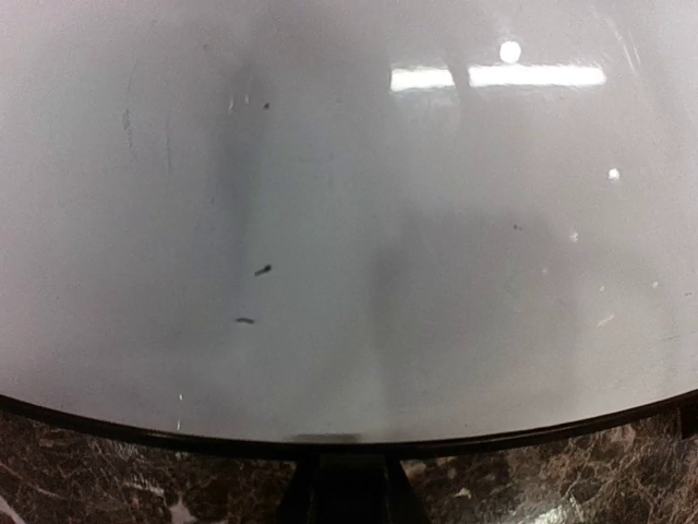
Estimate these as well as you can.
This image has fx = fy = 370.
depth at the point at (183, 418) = 0.10 metres
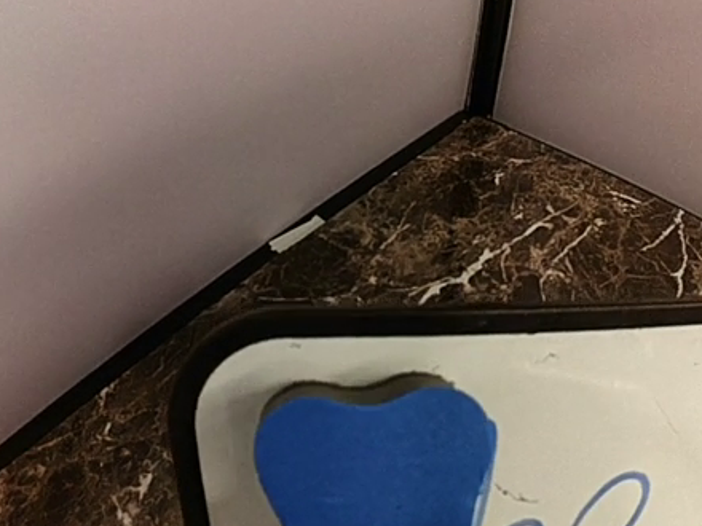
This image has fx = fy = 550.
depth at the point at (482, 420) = 0.08 metres
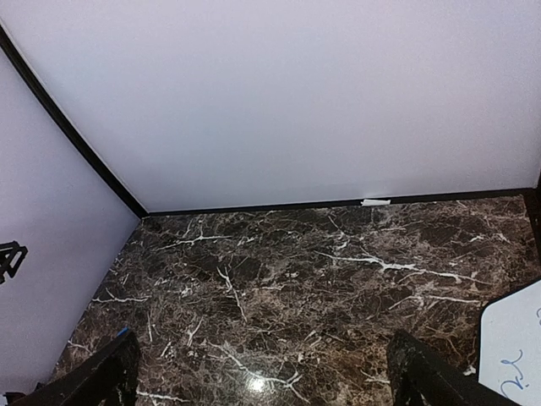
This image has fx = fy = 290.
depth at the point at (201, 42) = 0.46 metres
